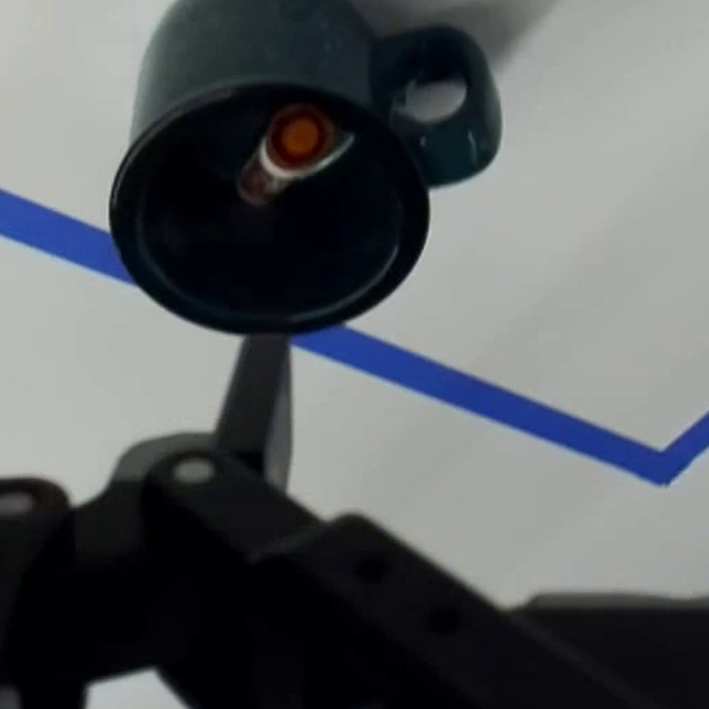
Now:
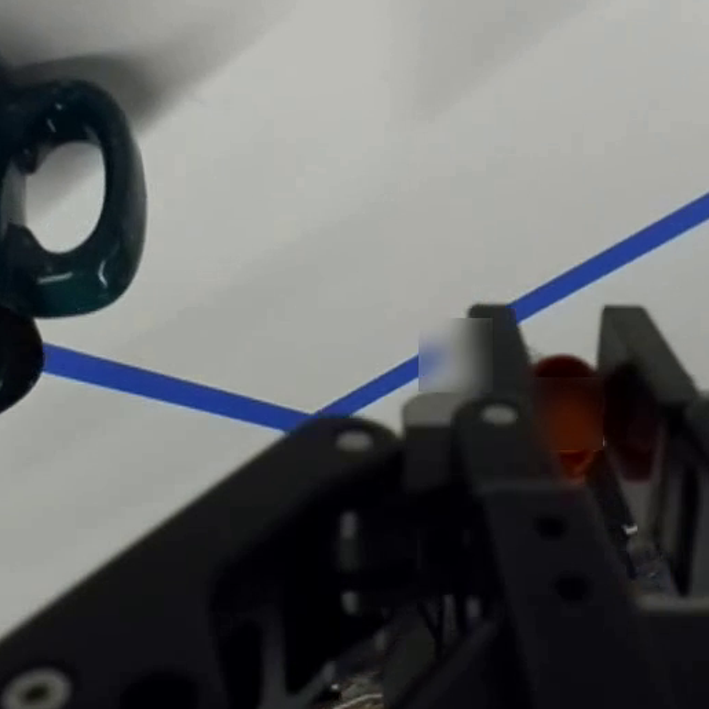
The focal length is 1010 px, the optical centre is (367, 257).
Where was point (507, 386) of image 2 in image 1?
on the gripper
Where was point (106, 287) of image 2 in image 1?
[475, 149]
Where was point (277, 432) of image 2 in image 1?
[631, 485]
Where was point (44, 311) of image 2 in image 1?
[431, 176]
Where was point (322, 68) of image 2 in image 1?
[638, 7]
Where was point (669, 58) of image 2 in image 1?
out of view
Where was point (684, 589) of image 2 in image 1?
on the gripper
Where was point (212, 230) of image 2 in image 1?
[551, 207]
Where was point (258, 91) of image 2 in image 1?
[583, 39]
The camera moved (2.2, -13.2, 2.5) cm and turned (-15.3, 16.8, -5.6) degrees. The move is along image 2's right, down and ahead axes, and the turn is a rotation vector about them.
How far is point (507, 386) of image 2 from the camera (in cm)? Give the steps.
Match in image 1: it moves with the camera, so can't triangulate
Depth by eye ~ 13.8 cm
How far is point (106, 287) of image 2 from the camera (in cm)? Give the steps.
Match in image 1: (475, 149)
Lens distortion: small
With the camera's turn undone = (475, 149) rotated by (15.3, -16.8, 5.6) degrees = (197, -146)
Disparity in y = -146 - 287 = -433 px
Pixels from centre = -146 - 257 = -403 px
Depth = (focal length * move down - pixels from centre * move ahead) / disparity = (1010 * (-13.2) - (-403) * 2.5) / (-433) = (-13332 - (-1007.5)) / (-433) = -12324.5 / (-433) = 28.5 cm
